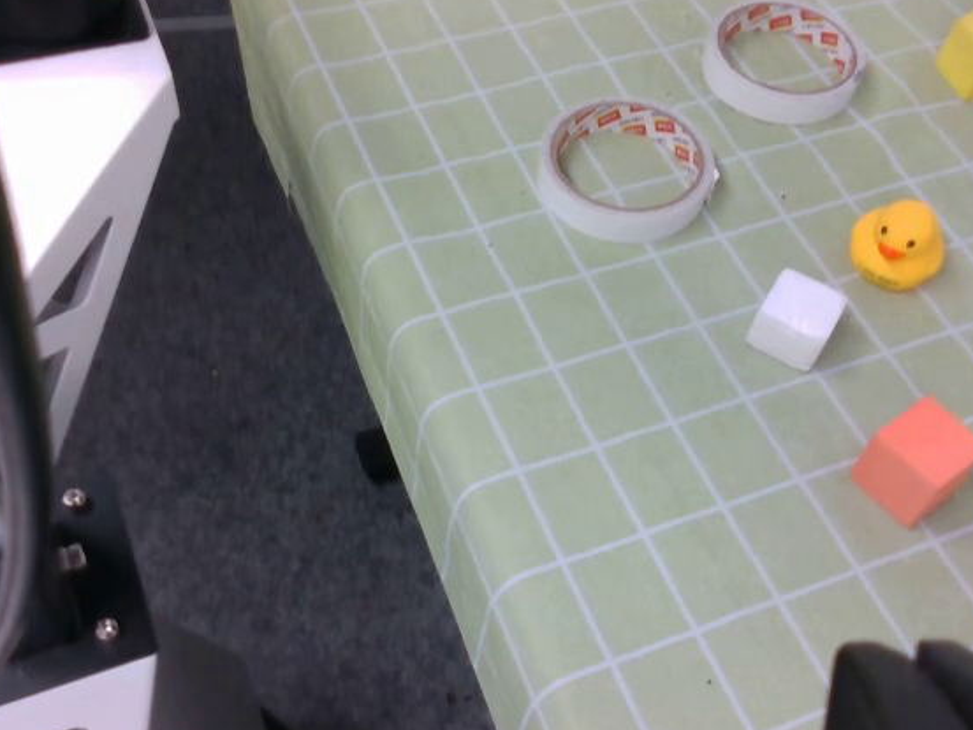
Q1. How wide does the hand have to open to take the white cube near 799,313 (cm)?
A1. 3.4

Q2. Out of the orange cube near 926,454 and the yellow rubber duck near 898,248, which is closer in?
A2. orange cube

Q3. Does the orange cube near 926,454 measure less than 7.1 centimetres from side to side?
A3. Yes.

